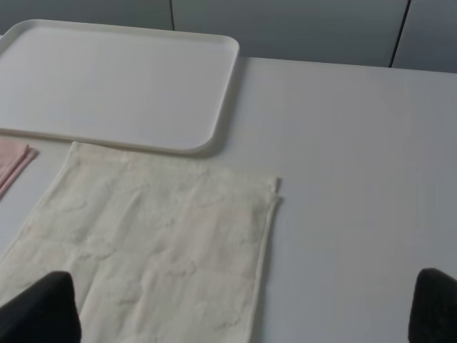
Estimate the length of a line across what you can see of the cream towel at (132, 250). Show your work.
True size ≈ 24.9 cm
Opposite edges: (18, 232), (262, 271)
Apparent size = √((262 - 18)² + (271 - 232)²) = 247 px
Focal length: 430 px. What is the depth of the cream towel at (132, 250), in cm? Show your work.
Distance = focal length × true size / apparent size = 430 × 24.9 / 247 = 43.3 cm
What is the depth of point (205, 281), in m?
0.407
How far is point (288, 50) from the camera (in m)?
0.779
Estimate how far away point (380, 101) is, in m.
0.595
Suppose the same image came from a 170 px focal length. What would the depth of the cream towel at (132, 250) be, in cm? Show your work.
Distance = focal length × true size / apparent size = 170 × 24.9 / 247 = 17.1 cm
